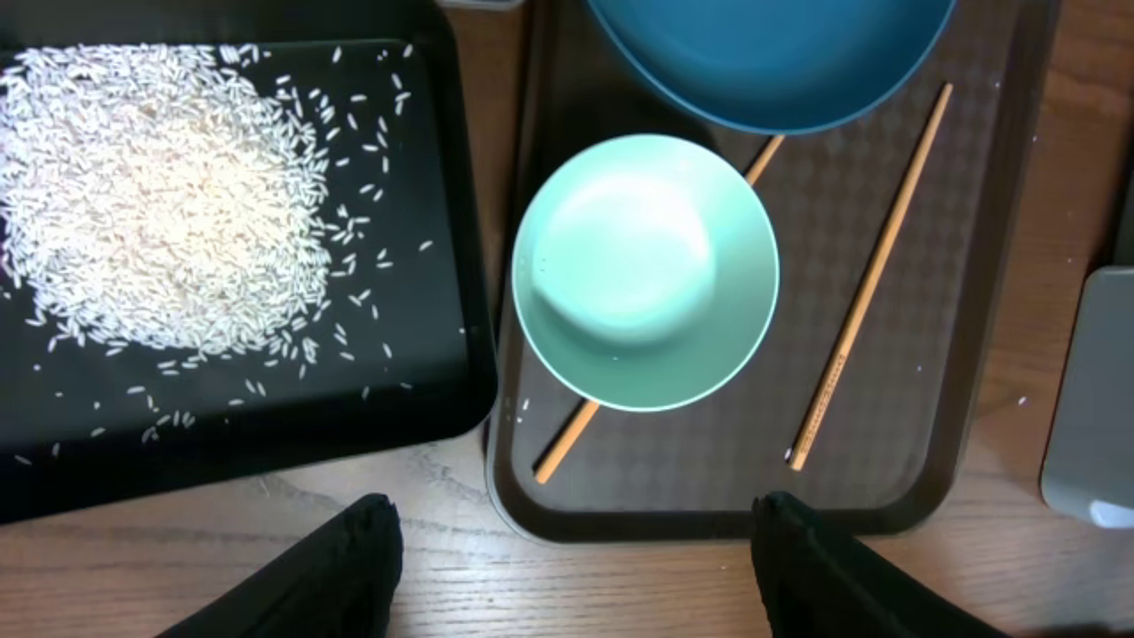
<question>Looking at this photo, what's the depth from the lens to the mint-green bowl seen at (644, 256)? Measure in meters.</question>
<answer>0.294 m</answer>
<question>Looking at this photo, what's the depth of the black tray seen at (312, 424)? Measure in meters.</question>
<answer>0.270 m</answer>
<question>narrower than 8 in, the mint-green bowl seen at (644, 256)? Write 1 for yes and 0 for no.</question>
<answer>1</answer>
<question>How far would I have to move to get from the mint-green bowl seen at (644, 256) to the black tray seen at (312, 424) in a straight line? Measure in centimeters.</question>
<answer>18.0 cm</answer>
